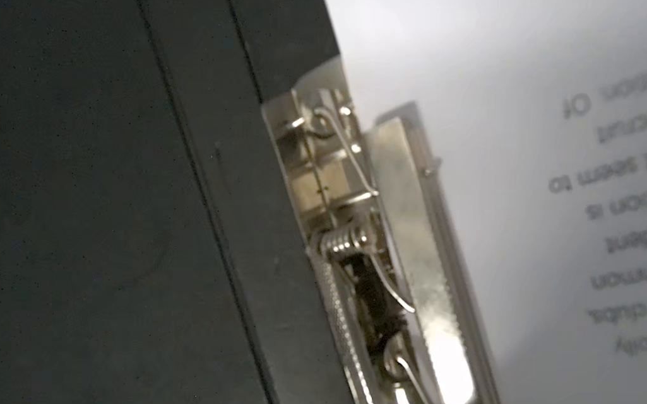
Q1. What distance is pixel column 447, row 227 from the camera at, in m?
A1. Depth: 0.077 m.

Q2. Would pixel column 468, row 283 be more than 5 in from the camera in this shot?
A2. Nope.

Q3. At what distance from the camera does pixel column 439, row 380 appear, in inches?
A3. Pixel column 439, row 380 sits about 3.1 in away.

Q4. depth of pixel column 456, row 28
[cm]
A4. The depth is 7.2 cm.

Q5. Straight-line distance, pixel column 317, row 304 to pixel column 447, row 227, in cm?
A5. About 3.2 cm.

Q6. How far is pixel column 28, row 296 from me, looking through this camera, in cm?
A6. It's about 12.5 cm away.

